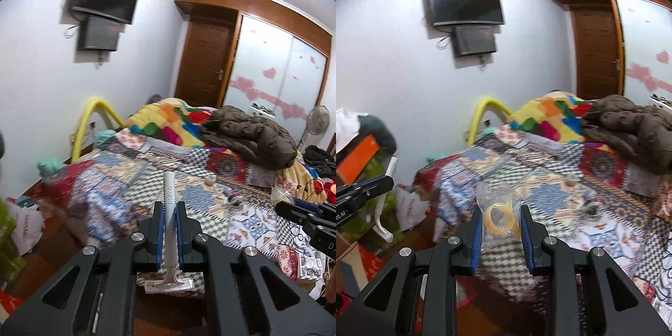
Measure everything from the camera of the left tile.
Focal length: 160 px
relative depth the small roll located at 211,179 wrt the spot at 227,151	-13.6 cm
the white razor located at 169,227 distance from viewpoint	10.8 cm
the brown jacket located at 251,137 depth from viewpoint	67.6 cm
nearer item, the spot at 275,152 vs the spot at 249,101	The spot at 275,152
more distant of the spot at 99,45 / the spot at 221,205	The spot at 99,45
